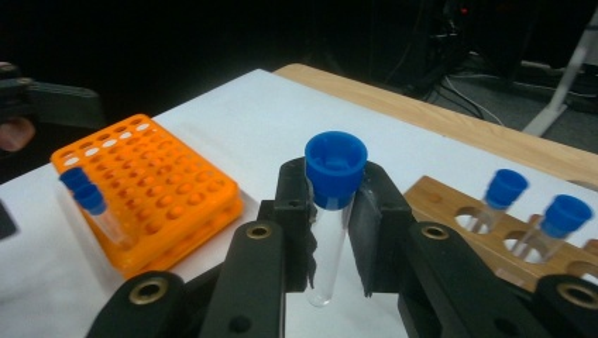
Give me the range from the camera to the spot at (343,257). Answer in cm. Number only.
28.1
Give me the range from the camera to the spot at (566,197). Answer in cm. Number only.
15.4
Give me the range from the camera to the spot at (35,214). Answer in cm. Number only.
36.9
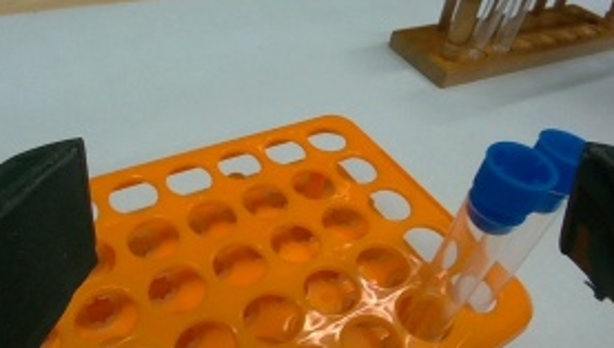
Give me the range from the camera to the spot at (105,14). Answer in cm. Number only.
38.0
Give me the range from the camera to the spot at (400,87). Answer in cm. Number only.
35.9
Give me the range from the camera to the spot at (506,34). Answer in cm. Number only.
38.8
